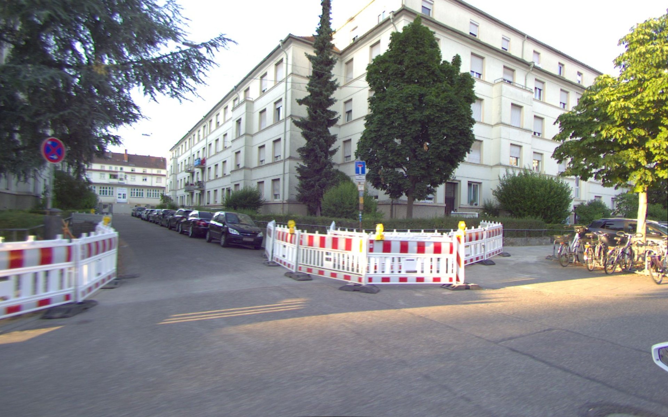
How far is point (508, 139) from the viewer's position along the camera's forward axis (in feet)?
86.0

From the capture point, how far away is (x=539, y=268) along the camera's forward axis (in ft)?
32.2

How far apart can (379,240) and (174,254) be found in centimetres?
770

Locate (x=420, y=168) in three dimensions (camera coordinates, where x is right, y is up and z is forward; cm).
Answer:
(384, 189, 1561)

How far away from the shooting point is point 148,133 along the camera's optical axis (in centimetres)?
3341

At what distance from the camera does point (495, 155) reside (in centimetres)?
2573

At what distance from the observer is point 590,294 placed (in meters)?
7.10

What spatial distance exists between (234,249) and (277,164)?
14101mm

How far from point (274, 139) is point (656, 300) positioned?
24.7 meters

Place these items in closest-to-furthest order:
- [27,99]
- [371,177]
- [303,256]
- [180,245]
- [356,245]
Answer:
1. [356,245]
2. [303,256]
3. [27,99]
4. [180,245]
5. [371,177]

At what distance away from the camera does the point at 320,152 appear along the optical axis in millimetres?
20328

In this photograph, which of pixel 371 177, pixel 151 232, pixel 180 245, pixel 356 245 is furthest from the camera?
pixel 151 232

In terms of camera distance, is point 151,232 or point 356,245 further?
point 151,232

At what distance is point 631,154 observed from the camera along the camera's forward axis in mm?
10514

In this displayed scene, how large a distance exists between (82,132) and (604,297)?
1550 centimetres

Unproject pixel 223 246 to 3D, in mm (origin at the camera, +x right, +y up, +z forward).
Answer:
(-4605, -1383, 13902)

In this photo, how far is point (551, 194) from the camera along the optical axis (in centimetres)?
2195

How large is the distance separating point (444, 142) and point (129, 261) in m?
12.3

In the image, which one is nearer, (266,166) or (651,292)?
(651,292)

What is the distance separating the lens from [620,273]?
9502mm

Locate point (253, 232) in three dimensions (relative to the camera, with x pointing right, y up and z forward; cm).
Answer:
(-345, -88, 1428)

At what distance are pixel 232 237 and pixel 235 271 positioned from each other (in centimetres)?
555

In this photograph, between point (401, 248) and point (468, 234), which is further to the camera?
point (468, 234)
